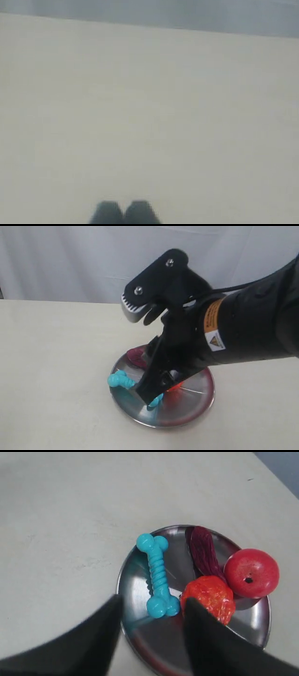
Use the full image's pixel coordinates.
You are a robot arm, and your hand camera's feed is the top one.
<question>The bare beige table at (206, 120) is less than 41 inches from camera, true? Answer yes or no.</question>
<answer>yes</answer>
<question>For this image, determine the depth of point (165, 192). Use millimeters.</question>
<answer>roughly 392 millimeters</answer>
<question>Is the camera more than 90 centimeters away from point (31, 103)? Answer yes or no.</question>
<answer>no</answer>
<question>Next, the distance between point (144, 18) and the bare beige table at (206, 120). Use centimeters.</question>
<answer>roughly 52.7 centimeters</answer>
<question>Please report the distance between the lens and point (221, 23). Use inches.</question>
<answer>roughly 37.0 inches</answer>
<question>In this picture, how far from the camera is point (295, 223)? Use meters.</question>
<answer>roughly 0.366 meters</answer>
